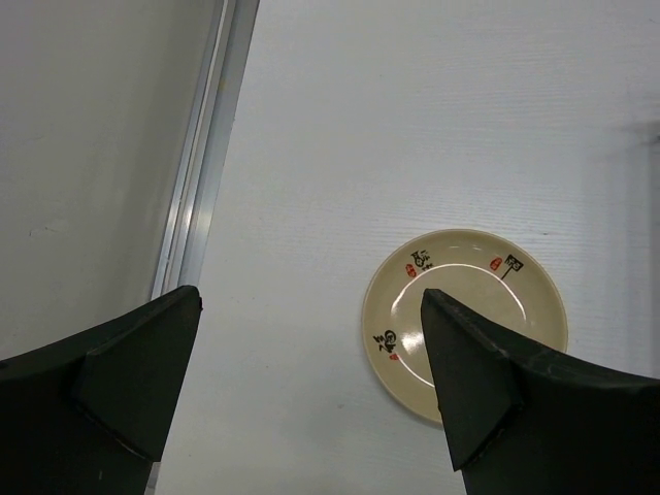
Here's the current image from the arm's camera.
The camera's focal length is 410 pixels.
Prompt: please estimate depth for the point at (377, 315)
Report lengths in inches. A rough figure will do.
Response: Estimated at 13 inches.

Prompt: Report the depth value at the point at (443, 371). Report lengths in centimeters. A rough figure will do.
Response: It's about 12 centimeters away.

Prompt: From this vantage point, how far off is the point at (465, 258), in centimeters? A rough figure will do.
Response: About 33 centimeters from the camera.

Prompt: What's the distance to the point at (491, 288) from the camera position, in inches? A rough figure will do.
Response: It's roughly 13 inches from the lens.

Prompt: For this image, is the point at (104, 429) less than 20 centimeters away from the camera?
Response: Yes.

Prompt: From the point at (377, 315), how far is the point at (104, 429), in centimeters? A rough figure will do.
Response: That's roughly 26 centimeters.

